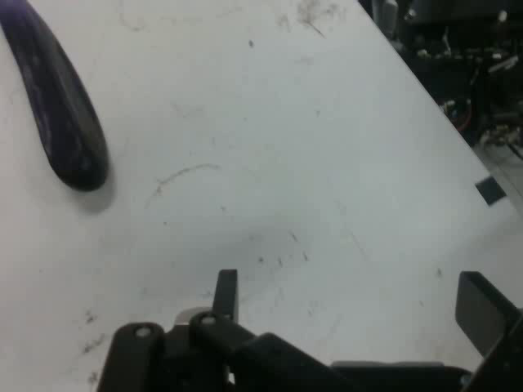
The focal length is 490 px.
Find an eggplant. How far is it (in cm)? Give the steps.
Location: (61, 122)
Edge pixels: (29, 101), (81, 82)
Span in the image = √((81 - 29)² + (101 - 82)²) = 55 px
Physical span ≈ 4.2 cm
Depth = focal length · physical span / span in the image = 490 · 4.2 / 55 = 37.4 cm
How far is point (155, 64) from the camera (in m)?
0.398
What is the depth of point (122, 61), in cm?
40.1
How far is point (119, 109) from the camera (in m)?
0.397
